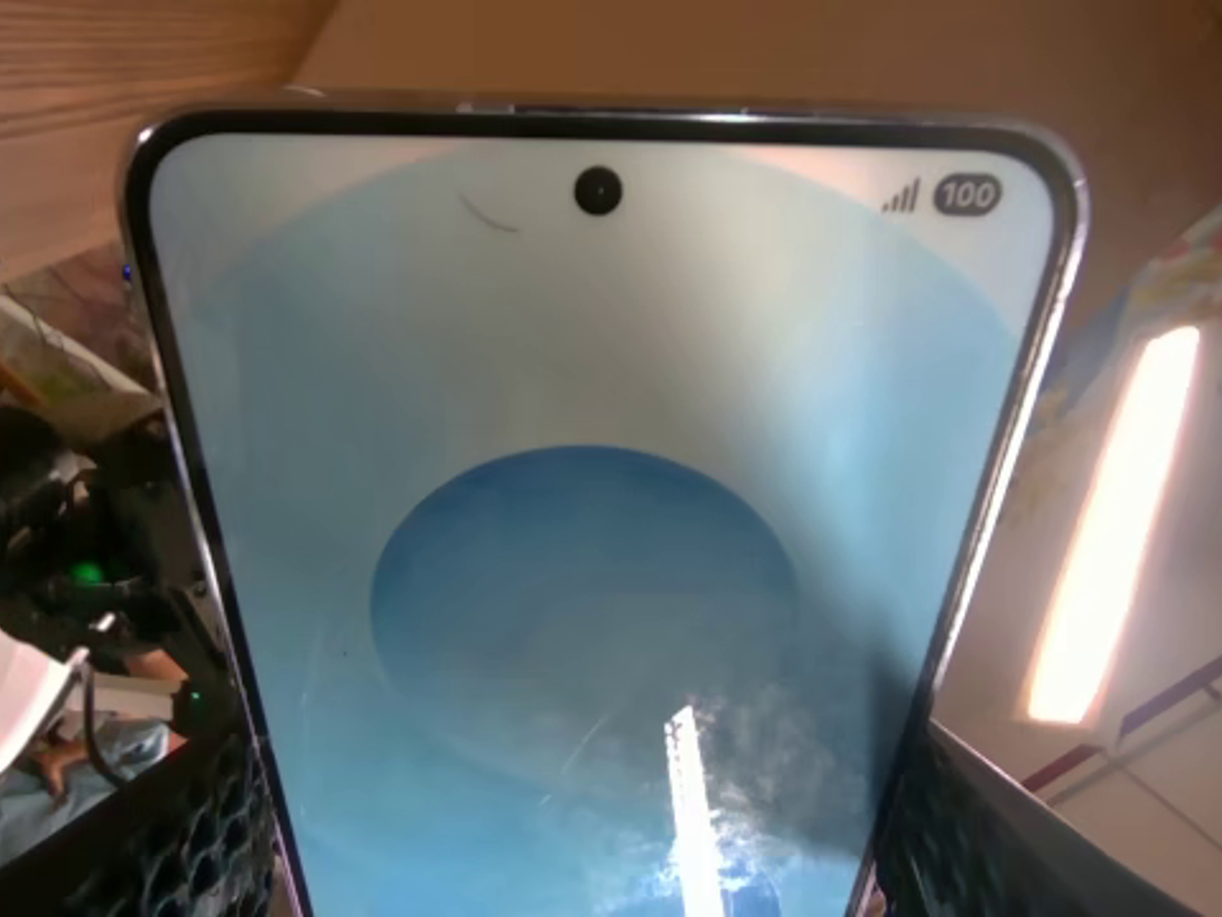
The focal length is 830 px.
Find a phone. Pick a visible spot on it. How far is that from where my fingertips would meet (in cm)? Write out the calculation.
Where the fingertips would meet: pixel (571, 752), depth ~ 9.5 cm
Phone: pixel (604, 357), depth ~ 6.6 cm
Ahead = object depth - fingertip depth = 6.6 - 9.5 = -2.9 cm
Right of the fingertips ~ 0.3 cm
Down from the fingertips ~ -4.2 cm
Total distance = sqrt(ahead**2 + right**2 + down**2) = sqrt((-2.9)**2 + 0.3**2 + (-4.2)**2) = 5.1 cm
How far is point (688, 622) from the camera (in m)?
0.078
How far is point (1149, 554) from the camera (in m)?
2.481
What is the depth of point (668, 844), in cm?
9.4
